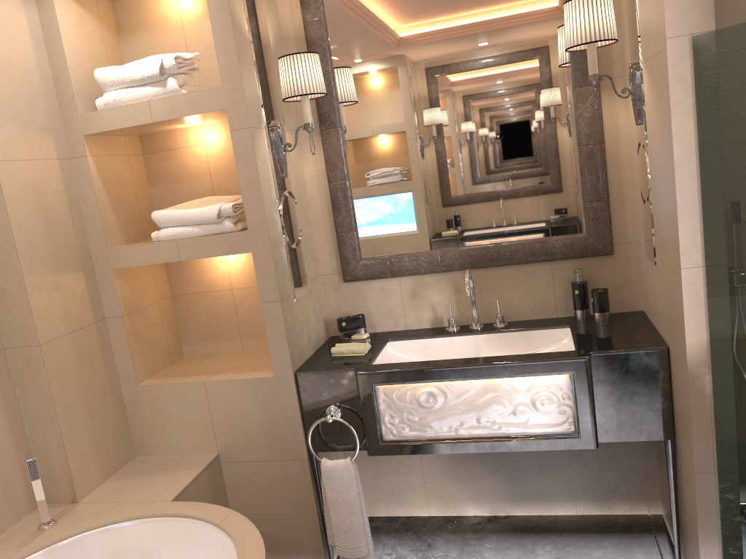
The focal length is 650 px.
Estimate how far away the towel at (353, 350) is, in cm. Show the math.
Endpoints: (330, 349), (370, 349)
Real span ≈ 16.0 cm
Span in the image = 370 - 330 = 40 px
Depth = focal length × real span / span in the image = 650 × 16.0 / 40 = 260.0 cm
